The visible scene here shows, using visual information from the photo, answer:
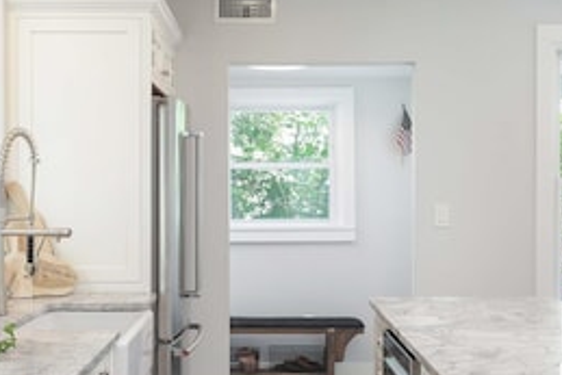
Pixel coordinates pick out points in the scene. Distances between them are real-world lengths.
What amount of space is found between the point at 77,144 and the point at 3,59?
0.46m

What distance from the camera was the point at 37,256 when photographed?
11.3ft

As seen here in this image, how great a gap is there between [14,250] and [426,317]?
174 centimetres

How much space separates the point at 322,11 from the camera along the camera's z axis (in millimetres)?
4701

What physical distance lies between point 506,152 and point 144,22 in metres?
2.29

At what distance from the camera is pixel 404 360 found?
8.18 feet

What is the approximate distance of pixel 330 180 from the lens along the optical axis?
6362mm

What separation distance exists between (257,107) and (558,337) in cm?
418

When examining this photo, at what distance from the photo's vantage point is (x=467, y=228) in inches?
187

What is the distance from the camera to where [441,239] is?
473cm

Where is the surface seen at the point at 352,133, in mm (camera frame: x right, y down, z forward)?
(544, -411, 6318)

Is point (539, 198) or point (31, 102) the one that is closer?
point (31, 102)

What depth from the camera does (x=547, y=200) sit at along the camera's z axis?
4738 millimetres

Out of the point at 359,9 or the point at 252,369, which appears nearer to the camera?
the point at 359,9

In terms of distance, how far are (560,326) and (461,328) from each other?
34 cm

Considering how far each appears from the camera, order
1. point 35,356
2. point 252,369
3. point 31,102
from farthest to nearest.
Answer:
point 252,369
point 31,102
point 35,356

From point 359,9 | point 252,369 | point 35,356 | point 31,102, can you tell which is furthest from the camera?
point 252,369

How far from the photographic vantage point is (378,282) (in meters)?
6.30

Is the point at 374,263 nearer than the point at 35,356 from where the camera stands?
No

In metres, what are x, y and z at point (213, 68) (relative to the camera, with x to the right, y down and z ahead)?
(-0.38, -0.67, 4.67)

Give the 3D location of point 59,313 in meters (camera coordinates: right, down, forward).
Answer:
(-0.86, 0.49, 3.17)

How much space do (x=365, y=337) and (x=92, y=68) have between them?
3440 millimetres

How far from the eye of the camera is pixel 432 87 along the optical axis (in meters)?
4.73
